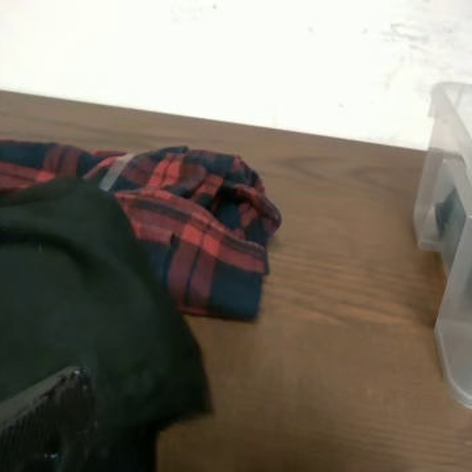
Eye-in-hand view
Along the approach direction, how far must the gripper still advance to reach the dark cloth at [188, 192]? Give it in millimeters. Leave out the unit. 245
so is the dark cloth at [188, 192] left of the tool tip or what Yes.
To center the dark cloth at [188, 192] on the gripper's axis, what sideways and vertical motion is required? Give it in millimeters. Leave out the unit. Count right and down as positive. [-79, 43]
